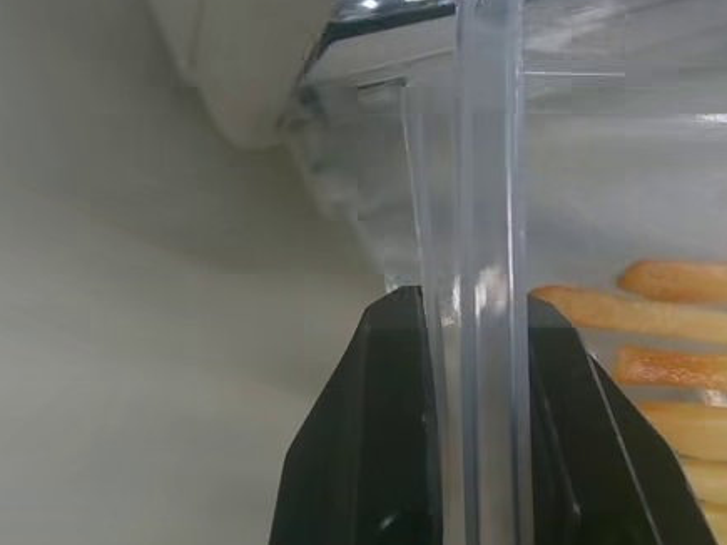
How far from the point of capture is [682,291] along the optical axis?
0.13 m

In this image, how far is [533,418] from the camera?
0.07 m

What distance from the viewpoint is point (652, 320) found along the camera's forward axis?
0.12 meters

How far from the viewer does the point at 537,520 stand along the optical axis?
67 mm

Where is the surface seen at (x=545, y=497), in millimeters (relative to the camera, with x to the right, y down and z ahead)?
(18, 23, 66)

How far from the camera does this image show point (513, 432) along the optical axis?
0.07 meters

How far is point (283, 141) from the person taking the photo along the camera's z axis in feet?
0.50

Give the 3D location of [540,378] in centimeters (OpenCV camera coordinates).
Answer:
(2.0, 1.2, 7.2)

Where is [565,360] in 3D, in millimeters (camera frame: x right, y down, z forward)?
(23, 10, 75)

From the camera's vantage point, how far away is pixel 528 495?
2.71 inches

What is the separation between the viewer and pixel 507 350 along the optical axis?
84 millimetres

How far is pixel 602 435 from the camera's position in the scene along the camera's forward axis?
66 mm
